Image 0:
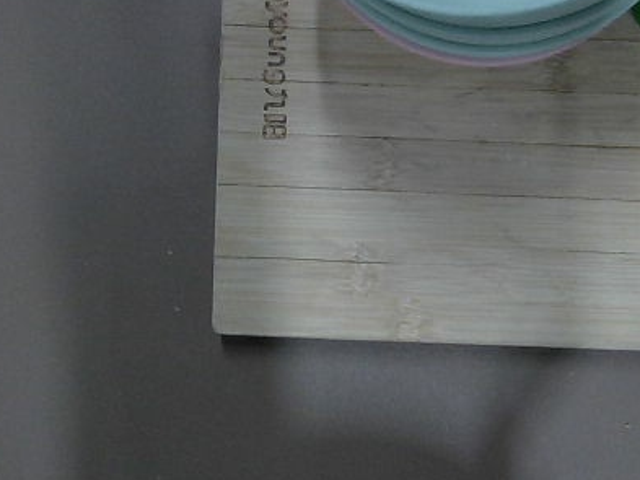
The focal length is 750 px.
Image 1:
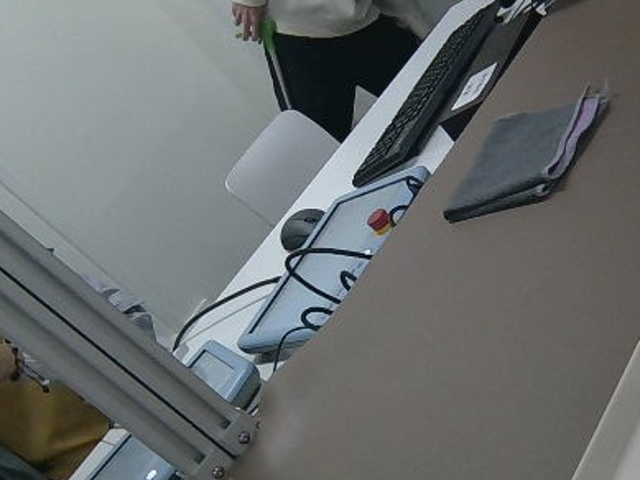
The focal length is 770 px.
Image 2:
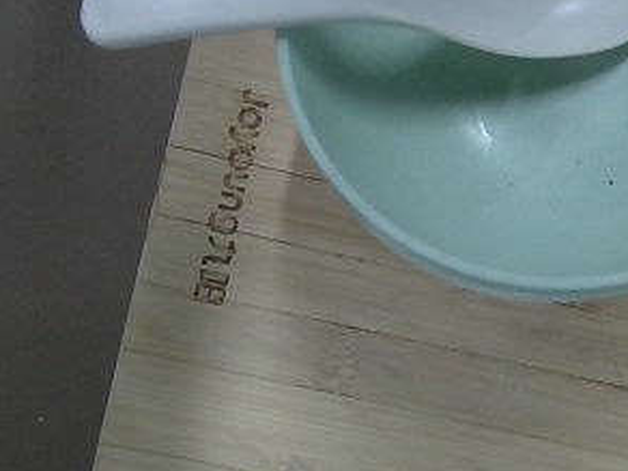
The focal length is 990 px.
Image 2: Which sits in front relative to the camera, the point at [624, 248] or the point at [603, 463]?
The point at [624, 248].
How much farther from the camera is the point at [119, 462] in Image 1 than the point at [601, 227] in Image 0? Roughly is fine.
74 cm.
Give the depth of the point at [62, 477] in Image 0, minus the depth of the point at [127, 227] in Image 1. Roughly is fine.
-227 cm.
